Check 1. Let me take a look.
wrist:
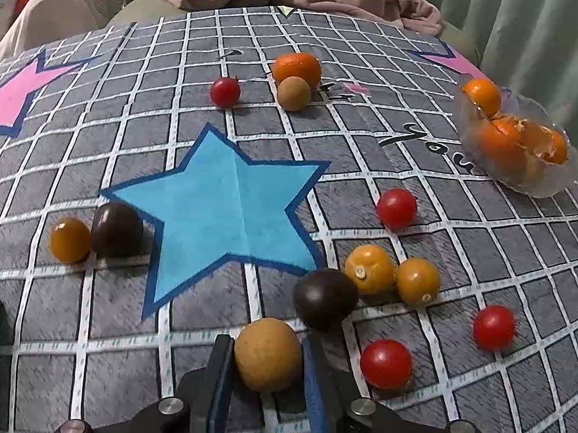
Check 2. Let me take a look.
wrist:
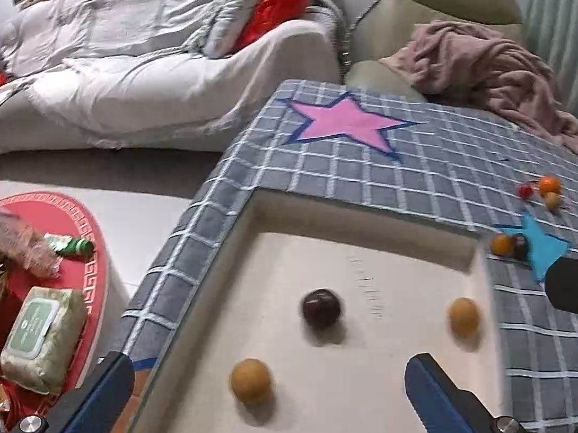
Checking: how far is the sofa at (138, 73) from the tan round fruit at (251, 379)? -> approx. 1202 millimeters
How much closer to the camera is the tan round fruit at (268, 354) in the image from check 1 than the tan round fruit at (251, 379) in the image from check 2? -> 69 millimeters
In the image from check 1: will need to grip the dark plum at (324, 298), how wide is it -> approx. 25 millimeters
